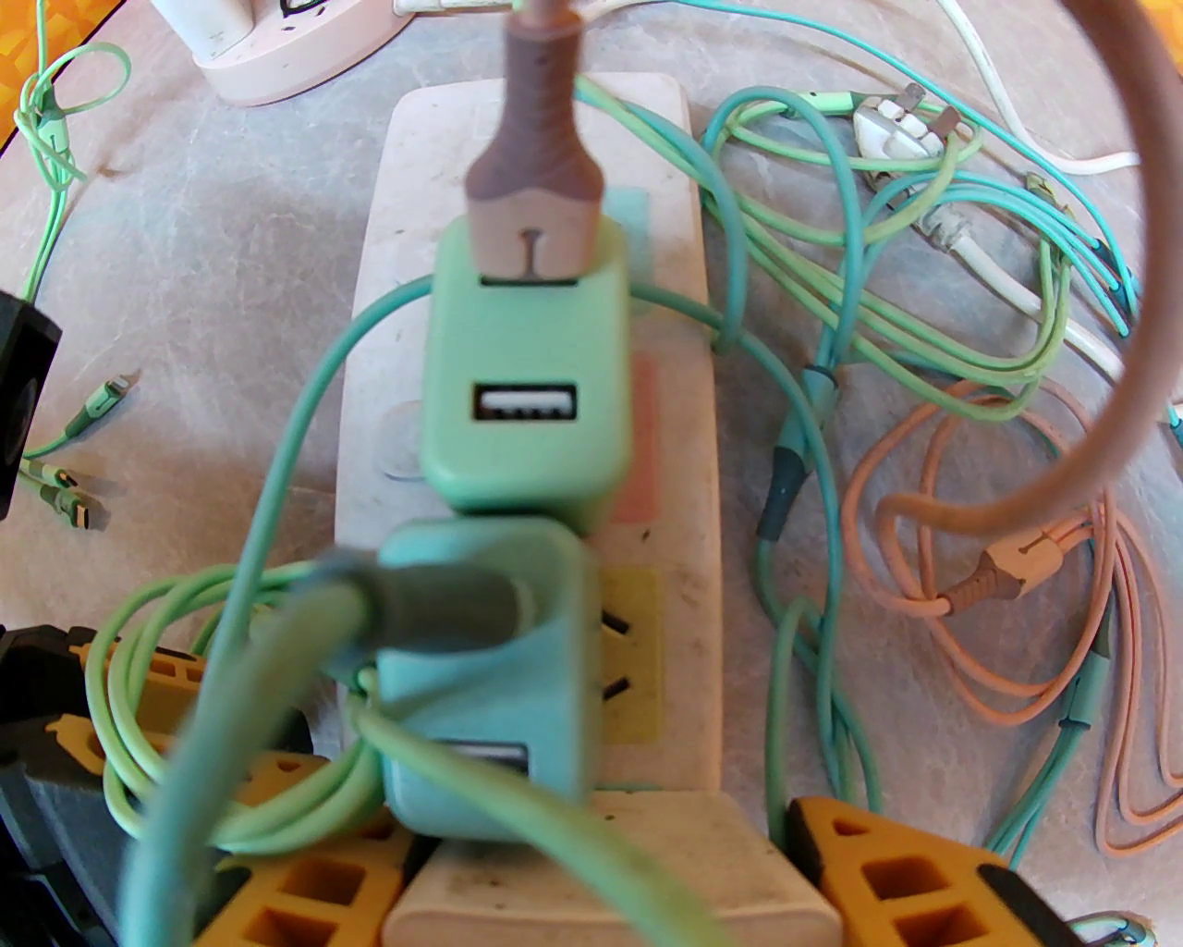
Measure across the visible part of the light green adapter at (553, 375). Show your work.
Actual size: about 2.5 cm
Endpoints: (424, 375), (629, 375)
Apparent size = 629 - 424 = 205 px
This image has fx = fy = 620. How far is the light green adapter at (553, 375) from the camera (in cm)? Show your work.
Distance = focal length * actual size / apparent size = 620 * 2.5 / 205 = 7.6 cm
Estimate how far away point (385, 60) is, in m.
0.177
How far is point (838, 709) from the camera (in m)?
0.138
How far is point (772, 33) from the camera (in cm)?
17.3
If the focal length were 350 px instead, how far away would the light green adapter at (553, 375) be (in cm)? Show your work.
Distance = focal length * actual size / apparent size = 350 * 2.5 / 205 = 4.3 cm
